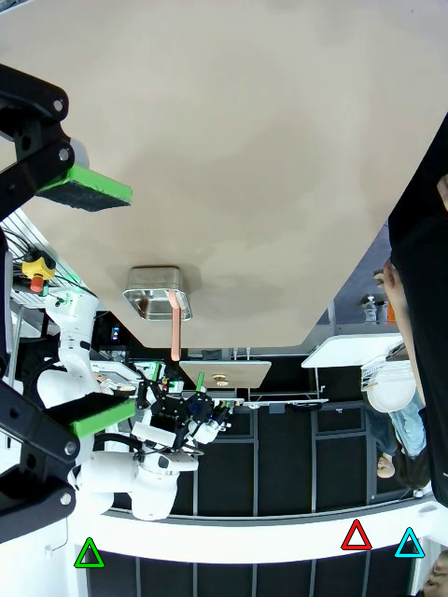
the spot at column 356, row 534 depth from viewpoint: 3.5 m
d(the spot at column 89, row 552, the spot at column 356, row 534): 3.7 m
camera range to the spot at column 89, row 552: 3.5 m
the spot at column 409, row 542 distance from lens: 3.4 m
